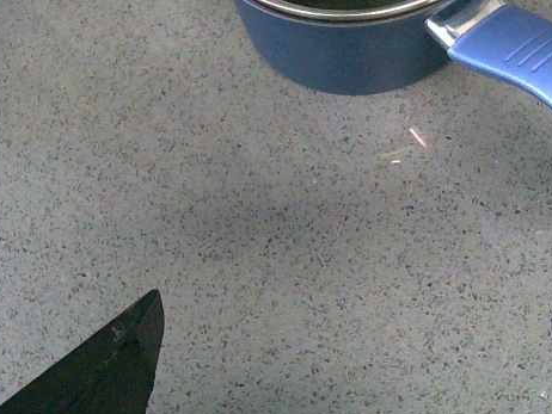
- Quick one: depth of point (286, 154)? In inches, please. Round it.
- About 12in.
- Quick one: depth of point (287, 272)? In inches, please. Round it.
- About 11in.
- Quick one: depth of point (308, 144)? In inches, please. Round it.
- About 12in.
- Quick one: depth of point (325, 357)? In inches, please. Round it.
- About 10in.
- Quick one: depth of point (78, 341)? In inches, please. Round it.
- About 12in.
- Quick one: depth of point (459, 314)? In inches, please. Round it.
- About 10in.
